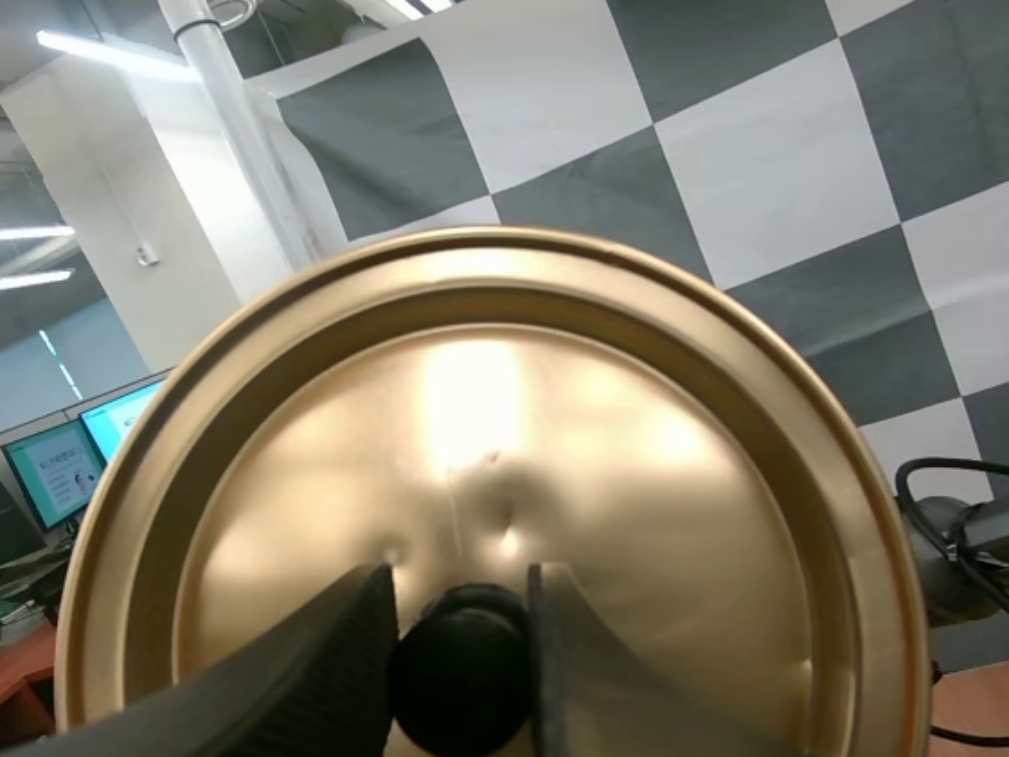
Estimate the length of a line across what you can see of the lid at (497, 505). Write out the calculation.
Actual size: about 16.5 cm
Opposite edges: (119, 451), (911, 565)
Apparent size = sqrt((911 - 119)^2 + (565 - 451)^2) = 800 px
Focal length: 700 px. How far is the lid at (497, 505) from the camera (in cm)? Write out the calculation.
Distance = focal length * actual size / apparent size = 700 * 16.5 / 800 = 14.4 cm
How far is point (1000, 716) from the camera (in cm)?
55.8
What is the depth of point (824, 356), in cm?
60.9
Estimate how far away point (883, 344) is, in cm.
59.7
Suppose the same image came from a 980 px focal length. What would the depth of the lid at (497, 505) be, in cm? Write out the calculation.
Distance = focal length * actual size / apparent size = 980 * 16.5 / 800 = 20.2 cm
